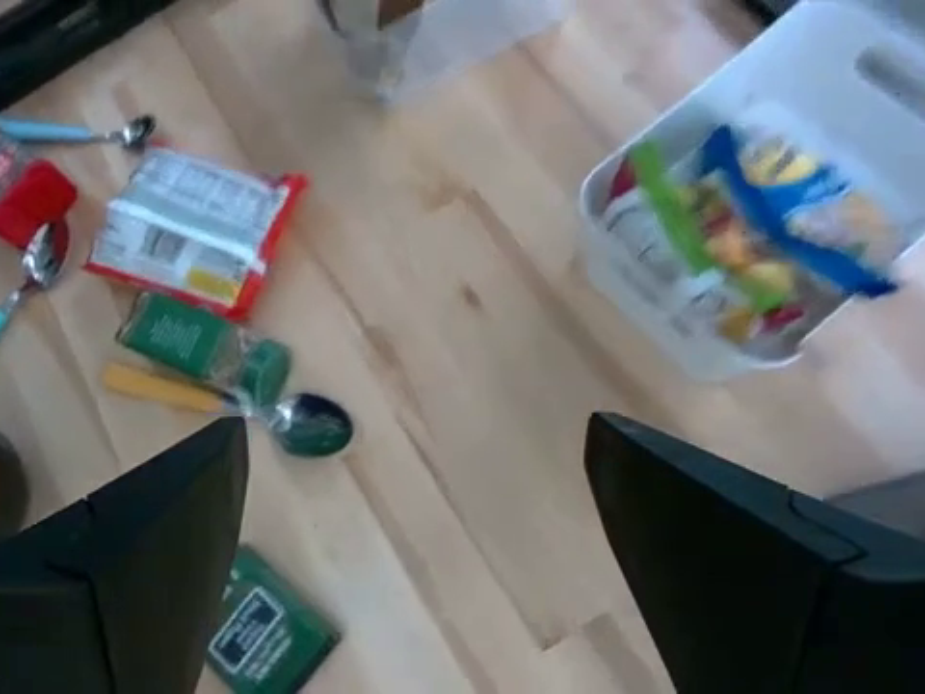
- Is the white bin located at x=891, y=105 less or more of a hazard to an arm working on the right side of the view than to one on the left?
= more
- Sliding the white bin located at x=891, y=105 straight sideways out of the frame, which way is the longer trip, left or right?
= left
